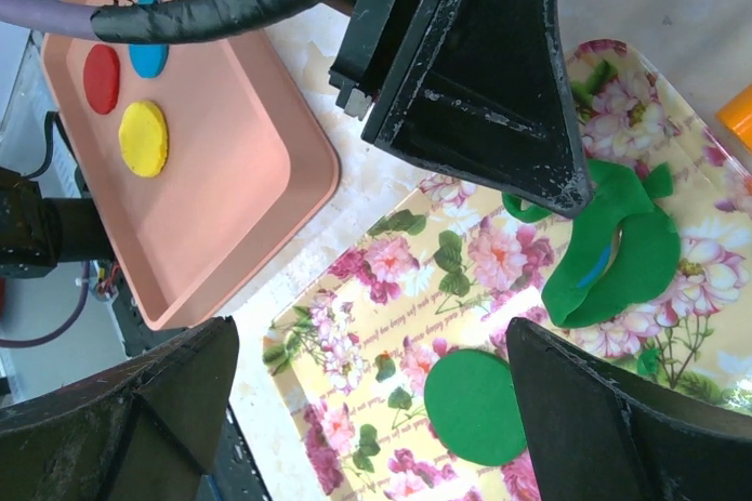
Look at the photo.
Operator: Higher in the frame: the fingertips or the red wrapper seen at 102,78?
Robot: the red wrapper seen at 102,78
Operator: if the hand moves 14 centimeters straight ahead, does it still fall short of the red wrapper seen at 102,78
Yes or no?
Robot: yes
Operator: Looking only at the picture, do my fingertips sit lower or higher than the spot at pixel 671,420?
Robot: higher
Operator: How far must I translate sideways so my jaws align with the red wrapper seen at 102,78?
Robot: left by 10.1 inches
